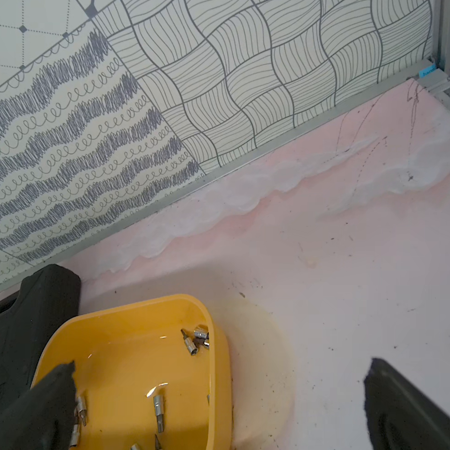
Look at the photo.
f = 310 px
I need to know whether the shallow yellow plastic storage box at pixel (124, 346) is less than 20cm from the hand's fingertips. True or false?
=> false
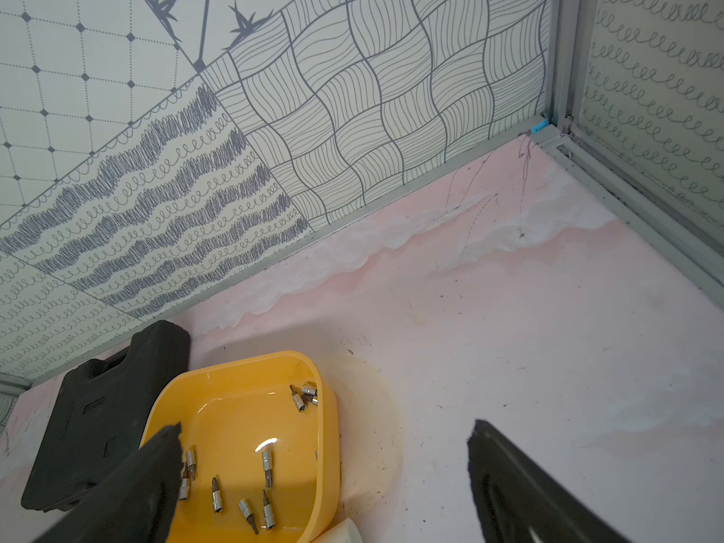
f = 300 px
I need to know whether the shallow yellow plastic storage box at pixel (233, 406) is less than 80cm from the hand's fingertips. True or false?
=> true
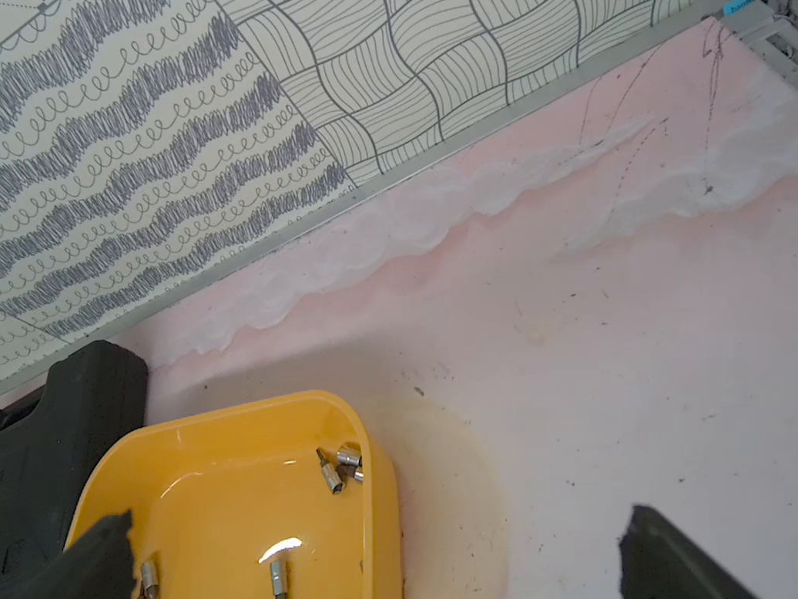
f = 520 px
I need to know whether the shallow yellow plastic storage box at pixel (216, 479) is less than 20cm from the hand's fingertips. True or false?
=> false
